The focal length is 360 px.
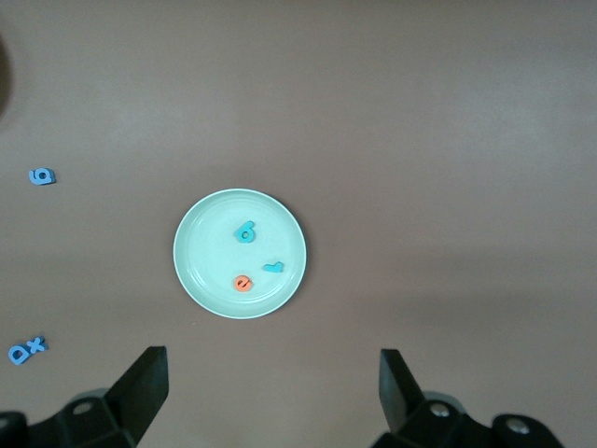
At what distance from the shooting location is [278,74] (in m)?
0.521

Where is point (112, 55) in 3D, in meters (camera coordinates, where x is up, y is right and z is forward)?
(0.249, -0.276, 0.524)

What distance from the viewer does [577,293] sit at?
1.826 ft

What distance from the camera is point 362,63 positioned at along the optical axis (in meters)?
0.516

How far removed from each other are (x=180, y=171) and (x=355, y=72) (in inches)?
11.70

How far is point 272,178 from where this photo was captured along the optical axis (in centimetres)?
54.4

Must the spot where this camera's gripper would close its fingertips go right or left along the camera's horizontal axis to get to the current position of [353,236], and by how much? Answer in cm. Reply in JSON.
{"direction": "right", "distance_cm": 9.1}

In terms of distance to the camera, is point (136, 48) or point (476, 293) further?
point (476, 293)

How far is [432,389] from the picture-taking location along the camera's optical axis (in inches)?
23.08

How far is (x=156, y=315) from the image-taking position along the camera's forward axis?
1.912 feet

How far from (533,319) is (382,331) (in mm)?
237

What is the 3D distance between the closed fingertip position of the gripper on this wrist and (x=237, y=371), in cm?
47.5

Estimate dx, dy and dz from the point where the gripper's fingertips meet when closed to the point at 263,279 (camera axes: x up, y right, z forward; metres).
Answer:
(-0.024, -0.047, 0.397)

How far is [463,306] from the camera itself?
56.5 cm

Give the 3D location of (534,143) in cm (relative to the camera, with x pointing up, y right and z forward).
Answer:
(12.1, 34.4, 52.5)

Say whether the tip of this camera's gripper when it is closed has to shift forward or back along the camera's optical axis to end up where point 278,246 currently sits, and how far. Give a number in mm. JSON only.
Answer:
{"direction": "forward", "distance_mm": 389}

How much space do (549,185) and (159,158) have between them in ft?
1.923

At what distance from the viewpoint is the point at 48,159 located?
21.61 inches

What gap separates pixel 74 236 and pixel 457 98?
62.1 cm

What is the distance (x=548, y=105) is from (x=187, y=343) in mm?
659

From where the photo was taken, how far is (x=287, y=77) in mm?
522

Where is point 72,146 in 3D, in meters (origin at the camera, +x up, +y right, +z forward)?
(0.121, -0.348, 0.545)

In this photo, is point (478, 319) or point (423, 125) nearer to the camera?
point (423, 125)

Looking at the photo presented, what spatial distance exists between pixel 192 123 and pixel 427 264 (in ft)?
1.363
